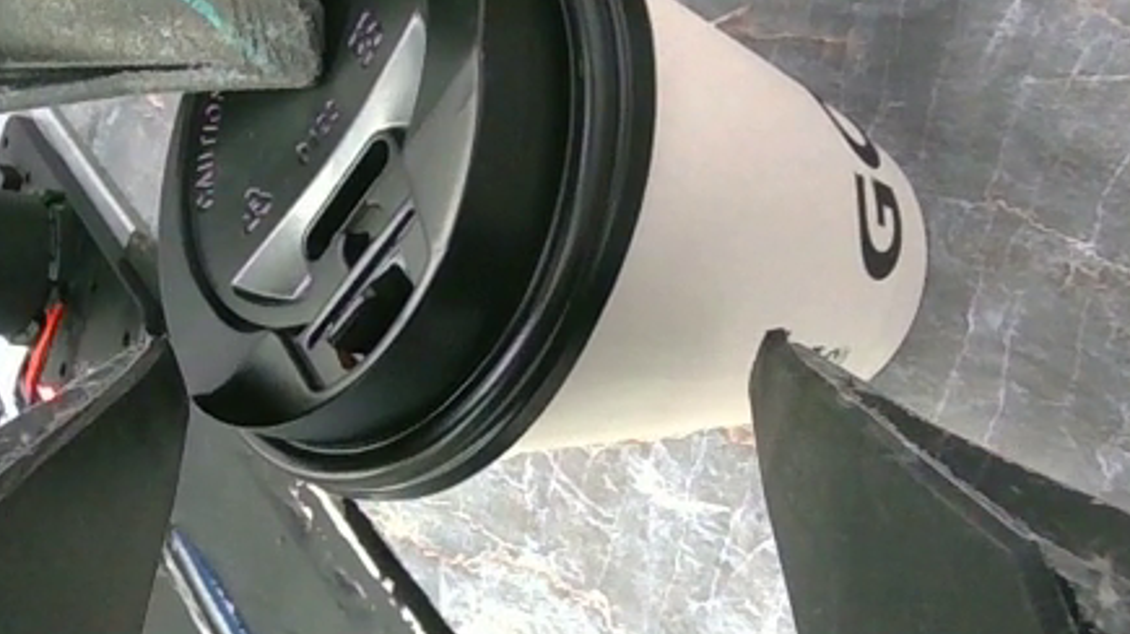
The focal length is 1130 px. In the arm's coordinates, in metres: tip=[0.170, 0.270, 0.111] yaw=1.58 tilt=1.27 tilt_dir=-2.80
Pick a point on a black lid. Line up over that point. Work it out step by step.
Black lid: pixel (403, 198)
Spot straight below the gripper: (465, 366)
Offset right in the image ≈ 0.008 m (as if seen from straight overhead; perspective puts the point's pixel left of the landing spot)
Offset up in the image ≈ 0.017 m
Image right, in the arm's axes = (cos(yaw), sin(yaw)) = (cos(1.58), sin(1.58)) = (-0.009, 1.000)
Image up, in the arm's axes = (-sin(yaw), cos(yaw)) = (-1.000, -0.009)
Move = offset right × image right + offset up × image up = 0.008 × (-0.009, 1.000) + 0.017 × (-1.000, -0.009) = (-0.017, 0.008) m
Goal = tip + move = (0.170, 0.270) + (-0.017, 0.008) = (0.153, 0.278) m
Length of the move = √((-0.017)² + 0.008²) = 0.019 m
Already lined up (within 0.02 m)? 0.019 < 0.02, so yes
